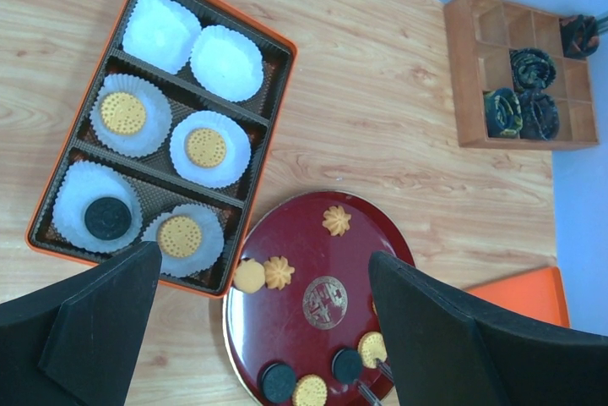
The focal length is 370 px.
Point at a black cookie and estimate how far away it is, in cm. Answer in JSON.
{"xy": [107, 217], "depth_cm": 38.3}
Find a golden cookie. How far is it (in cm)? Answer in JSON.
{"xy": [371, 348], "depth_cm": 50.0}
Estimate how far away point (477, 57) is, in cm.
60.4
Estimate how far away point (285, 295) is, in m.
0.47
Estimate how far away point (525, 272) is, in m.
0.67
